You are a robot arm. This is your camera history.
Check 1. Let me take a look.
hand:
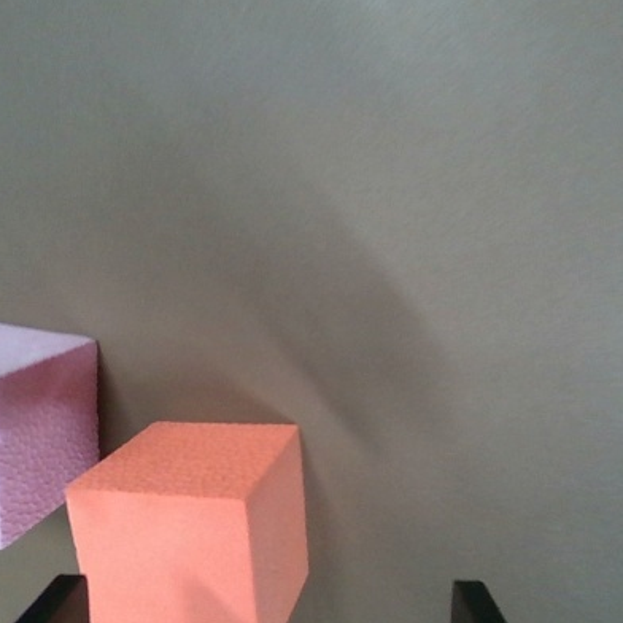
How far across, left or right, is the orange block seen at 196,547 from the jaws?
Left: 2.3 centimeters
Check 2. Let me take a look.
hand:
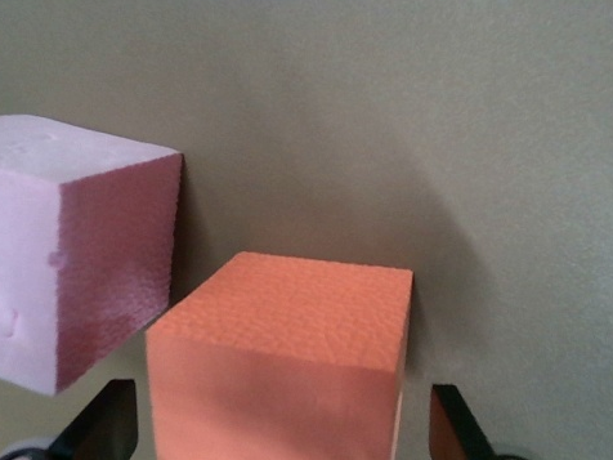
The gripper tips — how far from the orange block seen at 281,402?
Roughly 5.7 centimeters
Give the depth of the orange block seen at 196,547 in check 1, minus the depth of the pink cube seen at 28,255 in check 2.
5.9 centimeters
